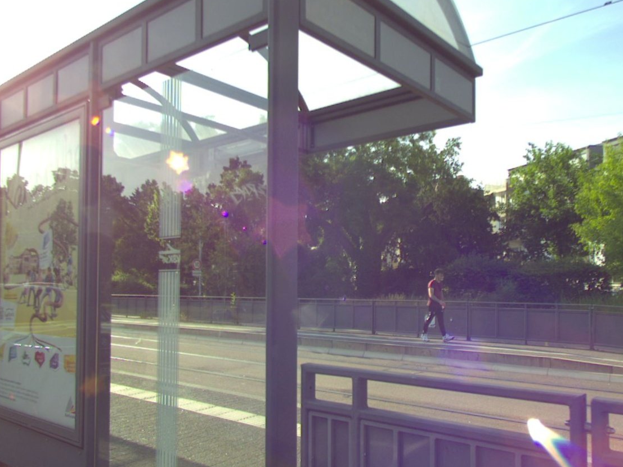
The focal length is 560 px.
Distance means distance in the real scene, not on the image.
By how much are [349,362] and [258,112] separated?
413 inches

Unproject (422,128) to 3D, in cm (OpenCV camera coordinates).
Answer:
(73, -67, 376)

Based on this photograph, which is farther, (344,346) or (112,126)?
(344,346)

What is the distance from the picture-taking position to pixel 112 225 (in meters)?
3.00

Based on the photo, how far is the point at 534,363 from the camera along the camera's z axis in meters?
10.2

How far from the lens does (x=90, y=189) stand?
9.77 feet

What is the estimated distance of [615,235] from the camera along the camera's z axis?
23.3 metres

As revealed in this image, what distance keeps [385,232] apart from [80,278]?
3018 cm

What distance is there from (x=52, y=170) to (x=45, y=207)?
221 millimetres

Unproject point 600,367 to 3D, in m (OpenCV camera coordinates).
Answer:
(4.90, 2.22, 9.49)

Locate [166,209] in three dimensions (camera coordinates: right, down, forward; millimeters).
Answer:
(-677, -109, 2611)

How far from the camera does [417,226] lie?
3271cm

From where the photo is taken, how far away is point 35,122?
134 inches

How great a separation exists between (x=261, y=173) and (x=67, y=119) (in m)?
1.82

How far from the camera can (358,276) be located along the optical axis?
32734 mm

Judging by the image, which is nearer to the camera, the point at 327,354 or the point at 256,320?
the point at 327,354

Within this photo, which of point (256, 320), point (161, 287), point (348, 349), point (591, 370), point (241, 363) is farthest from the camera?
point (256, 320)

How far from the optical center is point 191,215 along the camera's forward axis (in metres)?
2.63

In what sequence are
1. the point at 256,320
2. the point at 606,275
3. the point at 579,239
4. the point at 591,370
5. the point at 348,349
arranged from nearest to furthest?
the point at 591,370 → the point at 348,349 → the point at 256,320 → the point at 606,275 → the point at 579,239

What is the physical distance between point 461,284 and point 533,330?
44.1ft

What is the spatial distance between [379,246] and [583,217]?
10.8 m

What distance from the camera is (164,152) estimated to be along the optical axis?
8.63 ft

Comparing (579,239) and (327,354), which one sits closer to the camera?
(327,354)
